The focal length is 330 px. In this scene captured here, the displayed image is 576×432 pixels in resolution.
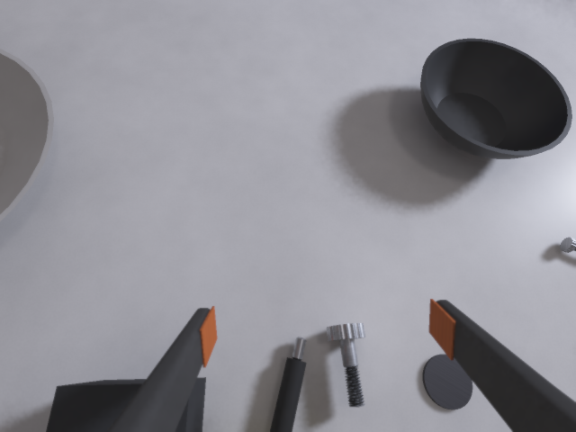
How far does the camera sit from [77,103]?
0.226 metres

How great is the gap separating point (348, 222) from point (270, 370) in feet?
0.315

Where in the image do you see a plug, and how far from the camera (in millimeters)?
[290, 390], 155 millimeters

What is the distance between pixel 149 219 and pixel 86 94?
110 millimetres

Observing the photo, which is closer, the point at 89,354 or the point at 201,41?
the point at 89,354

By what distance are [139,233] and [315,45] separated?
0.200m

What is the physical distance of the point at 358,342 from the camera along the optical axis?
17.6cm

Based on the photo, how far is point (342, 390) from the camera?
0.166 meters

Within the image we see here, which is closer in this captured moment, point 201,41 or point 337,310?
point 337,310

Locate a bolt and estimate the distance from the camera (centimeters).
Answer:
(349, 357), 16.0 centimeters

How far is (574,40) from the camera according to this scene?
294 millimetres

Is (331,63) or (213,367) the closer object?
(213,367)

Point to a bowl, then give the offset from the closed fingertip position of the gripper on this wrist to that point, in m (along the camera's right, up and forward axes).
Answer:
[493, 100], offset (0.143, 0.129, 0.120)

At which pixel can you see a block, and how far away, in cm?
(109,403), 12.2 cm

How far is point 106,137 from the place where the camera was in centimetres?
21.6

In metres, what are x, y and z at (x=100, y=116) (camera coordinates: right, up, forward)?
(-0.128, 0.068, 0.222)

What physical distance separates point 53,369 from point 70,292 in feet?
0.122

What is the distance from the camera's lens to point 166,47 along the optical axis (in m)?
0.253

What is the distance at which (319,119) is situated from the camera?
0.773 feet

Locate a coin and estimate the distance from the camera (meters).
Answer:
(446,382), 0.169 meters

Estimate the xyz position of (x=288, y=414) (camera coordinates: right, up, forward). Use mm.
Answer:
(0, -92, 151)

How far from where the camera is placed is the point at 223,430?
0.155 meters
